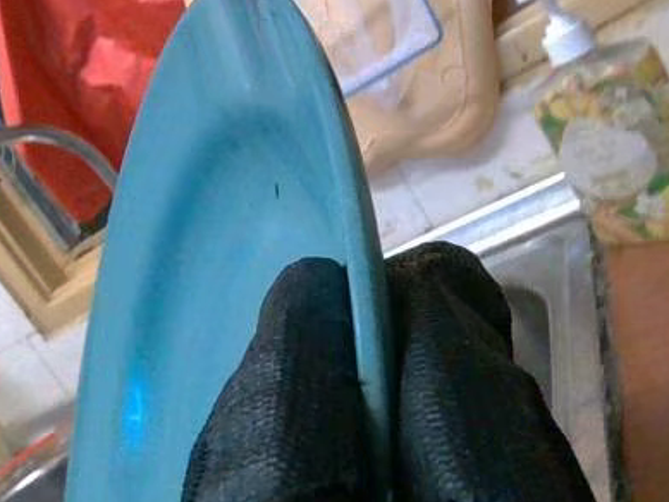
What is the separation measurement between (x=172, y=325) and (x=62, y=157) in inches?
22.54

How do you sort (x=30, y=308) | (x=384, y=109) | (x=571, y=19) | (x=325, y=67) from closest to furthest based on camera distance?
1. (x=325, y=67)
2. (x=571, y=19)
3. (x=384, y=109)
4. (x=30, y=308)

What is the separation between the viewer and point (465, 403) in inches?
2.54

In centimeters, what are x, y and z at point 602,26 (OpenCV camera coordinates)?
(20.7, -17.4, 53.2)

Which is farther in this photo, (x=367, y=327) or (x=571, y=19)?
(x=571, y=19)

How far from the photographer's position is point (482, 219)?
0.605 meters

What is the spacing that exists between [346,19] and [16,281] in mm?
550

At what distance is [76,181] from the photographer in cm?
74.8

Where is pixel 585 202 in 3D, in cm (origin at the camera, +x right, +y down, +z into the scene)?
(17.0, -3.4, 47.7)

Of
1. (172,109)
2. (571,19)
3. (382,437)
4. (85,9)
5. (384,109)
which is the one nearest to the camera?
(382,437)

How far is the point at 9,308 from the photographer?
868 millimetres

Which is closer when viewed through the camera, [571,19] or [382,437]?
[382,437]

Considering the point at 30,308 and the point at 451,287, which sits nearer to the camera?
the point at 451,287

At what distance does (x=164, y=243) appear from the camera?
0.226m

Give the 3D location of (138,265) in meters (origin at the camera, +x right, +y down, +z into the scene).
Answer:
(-0.068, 0.005, 0.236)

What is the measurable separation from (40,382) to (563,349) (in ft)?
2.396

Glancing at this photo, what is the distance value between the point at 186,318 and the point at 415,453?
165 millimetres

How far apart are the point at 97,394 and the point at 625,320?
0.296 m

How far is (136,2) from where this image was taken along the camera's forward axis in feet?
2.167

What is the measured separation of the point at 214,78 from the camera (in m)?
0.172

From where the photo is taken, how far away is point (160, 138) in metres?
0.211

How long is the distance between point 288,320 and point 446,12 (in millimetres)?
518

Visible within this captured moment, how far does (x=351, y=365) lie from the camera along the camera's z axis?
7.1 centimetres
